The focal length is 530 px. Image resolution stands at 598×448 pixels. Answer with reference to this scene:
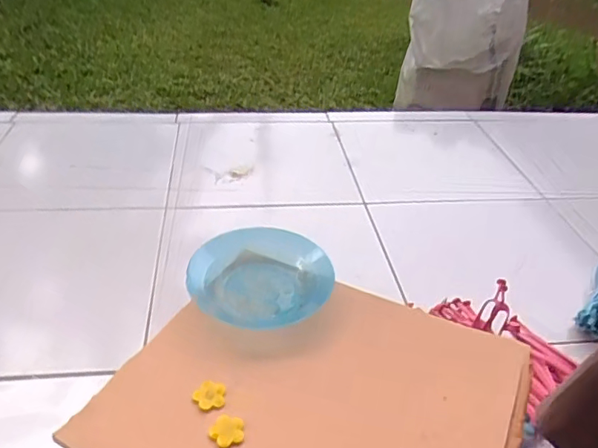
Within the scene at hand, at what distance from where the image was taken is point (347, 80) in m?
2.26

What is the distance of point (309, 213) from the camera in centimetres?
105.9

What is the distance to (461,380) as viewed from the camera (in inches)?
15.84

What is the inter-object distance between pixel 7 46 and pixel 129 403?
2.27 metres

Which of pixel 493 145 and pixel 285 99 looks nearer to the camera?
pixel 493 145

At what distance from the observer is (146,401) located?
383 mm

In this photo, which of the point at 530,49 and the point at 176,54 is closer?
the point at 530,49

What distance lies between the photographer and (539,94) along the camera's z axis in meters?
2.06

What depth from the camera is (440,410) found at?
0.39 metres

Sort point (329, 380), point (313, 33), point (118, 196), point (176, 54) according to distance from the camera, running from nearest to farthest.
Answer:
1. point (329, 380)
2. point (118, 196)
3. point (176, 54)
4. point (313, 33)

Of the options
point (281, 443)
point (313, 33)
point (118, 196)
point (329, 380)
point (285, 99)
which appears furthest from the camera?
point (313, 33)

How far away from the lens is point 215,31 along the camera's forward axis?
8.422 feet

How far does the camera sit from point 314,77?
88.42 inches

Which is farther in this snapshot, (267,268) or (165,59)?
(165,59)

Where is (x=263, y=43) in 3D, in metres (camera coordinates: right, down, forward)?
(-0.168, -0.863, 2.528)

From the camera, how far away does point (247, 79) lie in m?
2.15

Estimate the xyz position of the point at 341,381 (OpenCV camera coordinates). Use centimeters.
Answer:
(3.3, 12.2, 41.0)

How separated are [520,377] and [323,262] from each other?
186 mm

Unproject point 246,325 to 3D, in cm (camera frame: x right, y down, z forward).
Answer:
(-4.5, 8.7, 45.1)

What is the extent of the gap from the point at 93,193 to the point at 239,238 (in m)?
0.59

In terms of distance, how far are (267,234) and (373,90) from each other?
5.680 feet

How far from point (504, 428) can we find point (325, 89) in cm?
190.3

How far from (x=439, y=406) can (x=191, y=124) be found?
1022 mm
